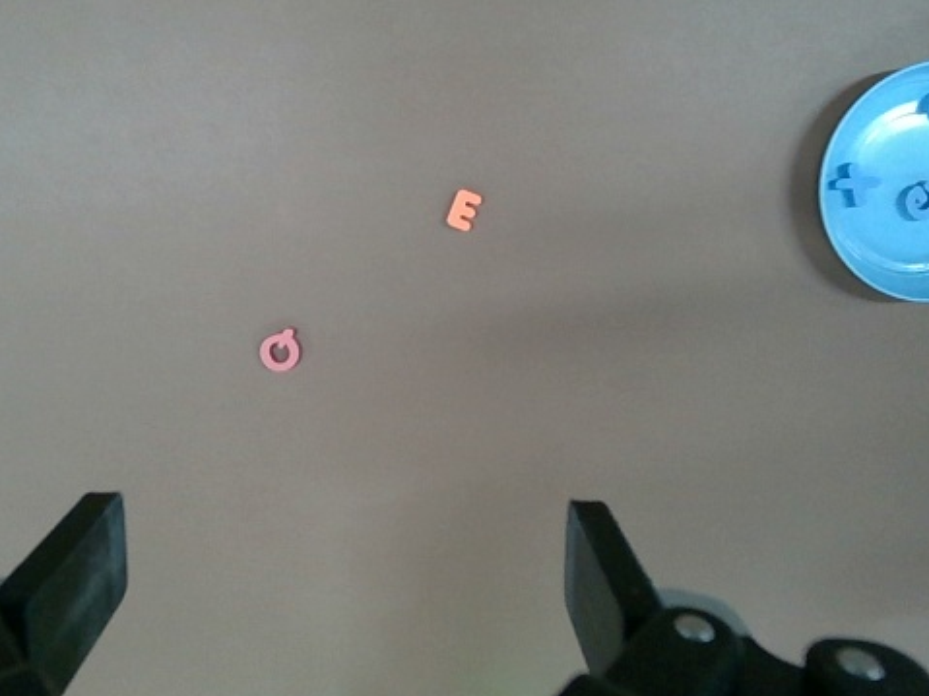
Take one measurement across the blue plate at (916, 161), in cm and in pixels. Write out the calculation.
Physical span ≈ 19.2 cm
Edge pixels: (913, 66), (913, 299)
Span in the image = 299 - 66 = 233 px
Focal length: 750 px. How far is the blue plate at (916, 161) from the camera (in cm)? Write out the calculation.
Depth = focal length × physical span / span in the image = 750 × 19.2 / 233 = 61.8 cm
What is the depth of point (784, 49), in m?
0.623
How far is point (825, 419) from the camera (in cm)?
66.4
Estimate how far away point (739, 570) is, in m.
0.680
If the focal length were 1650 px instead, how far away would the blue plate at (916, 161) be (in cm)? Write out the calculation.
Depth = focal length × physical span / span in the image = 1650 × 19.2 / 233 = 136.0 cm
